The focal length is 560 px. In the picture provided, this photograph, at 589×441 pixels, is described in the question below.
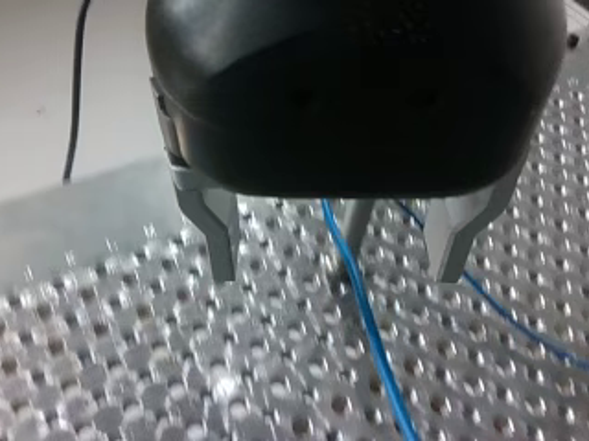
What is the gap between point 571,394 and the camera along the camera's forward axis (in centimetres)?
25.9

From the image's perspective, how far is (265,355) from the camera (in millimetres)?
256

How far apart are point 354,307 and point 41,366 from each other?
14.5 centimetres

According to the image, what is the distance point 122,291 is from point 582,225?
0.258 metres

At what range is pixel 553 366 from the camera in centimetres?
26.7

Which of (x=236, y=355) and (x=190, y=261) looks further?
(x=190, y=261)

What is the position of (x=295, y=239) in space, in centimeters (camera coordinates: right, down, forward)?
(0.0, 1.0, 29.7)

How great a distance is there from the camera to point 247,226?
0.299 m

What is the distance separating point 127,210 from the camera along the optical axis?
0.980 ft

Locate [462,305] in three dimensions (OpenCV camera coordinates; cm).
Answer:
(8.5, 4.3, 28.2)

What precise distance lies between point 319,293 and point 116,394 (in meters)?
0.104

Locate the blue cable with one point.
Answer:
(369, 322)

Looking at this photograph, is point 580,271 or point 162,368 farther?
point 580,271

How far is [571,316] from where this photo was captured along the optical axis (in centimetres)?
28.5

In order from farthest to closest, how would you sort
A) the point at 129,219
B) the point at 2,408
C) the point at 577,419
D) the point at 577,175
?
1. the point at 577,175
2. the point at 129,219
3. the point at 577,419
4. the point at 2,408

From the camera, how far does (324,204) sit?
0.310 metres

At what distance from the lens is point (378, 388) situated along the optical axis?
0.824 ft

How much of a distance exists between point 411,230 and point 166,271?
0.134 m
